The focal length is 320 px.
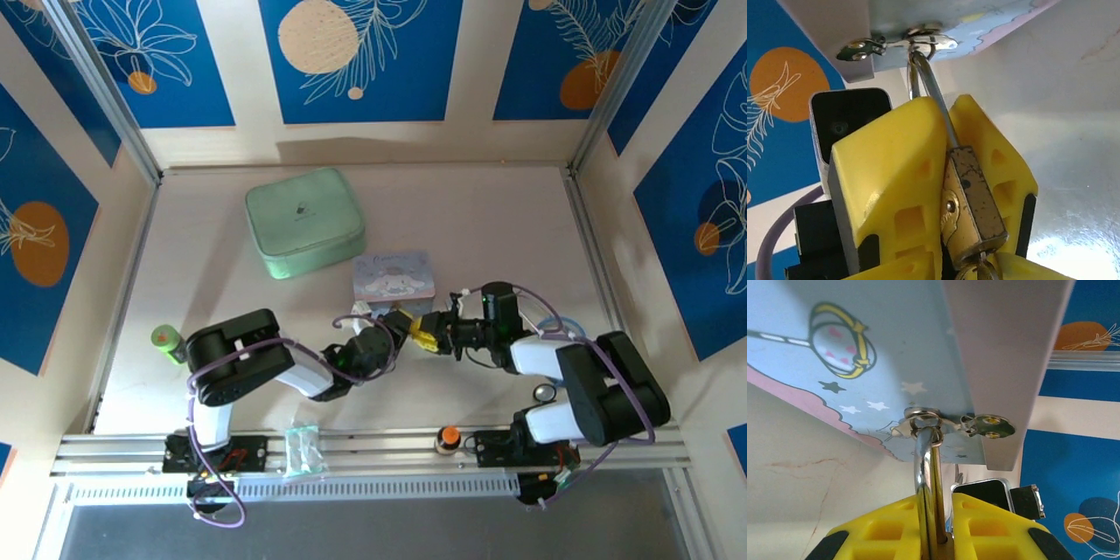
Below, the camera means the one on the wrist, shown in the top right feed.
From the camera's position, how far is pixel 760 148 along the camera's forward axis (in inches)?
29.24

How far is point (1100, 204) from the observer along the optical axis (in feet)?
0.464

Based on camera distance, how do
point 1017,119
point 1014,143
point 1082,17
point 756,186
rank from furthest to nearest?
1. point 756,186
2. point 1014,143
3. point 1017,119
4. point 1082,17

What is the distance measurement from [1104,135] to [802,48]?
28.67 inches

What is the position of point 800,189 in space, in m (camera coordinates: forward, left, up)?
(0.769, 0.310, -0.117)

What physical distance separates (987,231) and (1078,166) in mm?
96

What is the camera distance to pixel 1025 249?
112mm

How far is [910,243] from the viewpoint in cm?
8.9

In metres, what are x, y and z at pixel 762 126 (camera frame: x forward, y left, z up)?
(0.737, 0.376, 0.028)

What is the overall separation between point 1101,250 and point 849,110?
0.150 m

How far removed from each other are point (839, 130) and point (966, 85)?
142 mm

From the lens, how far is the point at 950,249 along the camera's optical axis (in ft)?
0.286

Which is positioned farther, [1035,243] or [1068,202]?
[1035,243]

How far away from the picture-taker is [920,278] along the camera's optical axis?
7.3cm

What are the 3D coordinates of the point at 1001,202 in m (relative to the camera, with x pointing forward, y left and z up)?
(0.100, -0.022, -0.020)

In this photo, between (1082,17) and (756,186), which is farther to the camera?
(756,186)

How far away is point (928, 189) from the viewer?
8.5cm

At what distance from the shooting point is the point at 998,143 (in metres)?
0.091

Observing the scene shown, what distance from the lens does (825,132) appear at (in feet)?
0.552

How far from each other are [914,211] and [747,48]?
762 mm

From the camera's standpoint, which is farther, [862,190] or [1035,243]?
[1035,243]

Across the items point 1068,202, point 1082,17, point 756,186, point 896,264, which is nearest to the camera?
point 896,264

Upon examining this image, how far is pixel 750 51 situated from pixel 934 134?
30.10 inches
